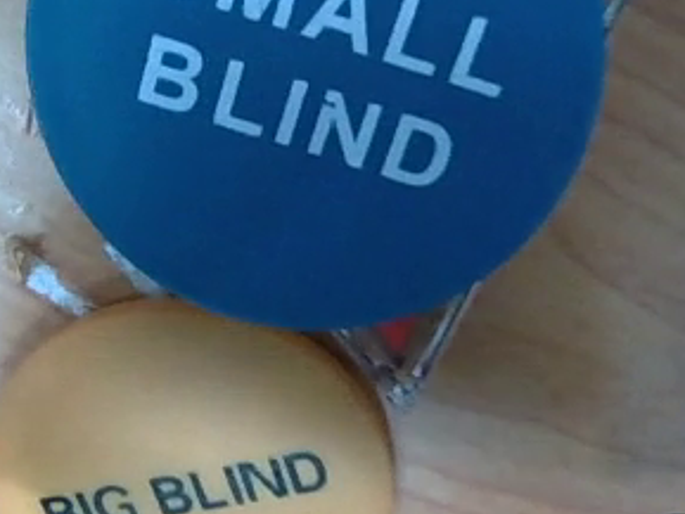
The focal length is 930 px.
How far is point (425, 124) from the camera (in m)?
0.078
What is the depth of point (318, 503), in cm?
10.7
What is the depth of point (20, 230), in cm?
10.0
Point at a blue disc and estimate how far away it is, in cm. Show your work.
Pixel: (316, 1)
Opposite edges: (29, 39), (603, 39)
Apparent span = 603 - 29 = 574 px
Physical span ~ 4.7 cm
Depth = focal length * physical span / apparent span = 930 * 4.7 / 574 = 7.6 cm
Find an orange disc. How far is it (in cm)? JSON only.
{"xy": [190, 463], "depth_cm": 10.5}
